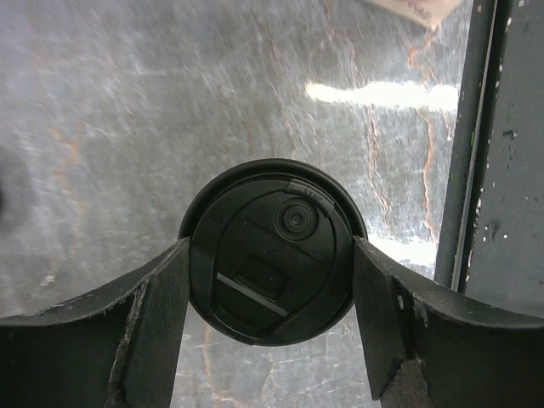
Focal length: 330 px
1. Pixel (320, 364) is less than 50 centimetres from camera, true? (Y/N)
Y
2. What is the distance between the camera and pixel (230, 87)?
25.4 centimetres
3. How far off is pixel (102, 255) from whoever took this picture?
27.4 centimetres
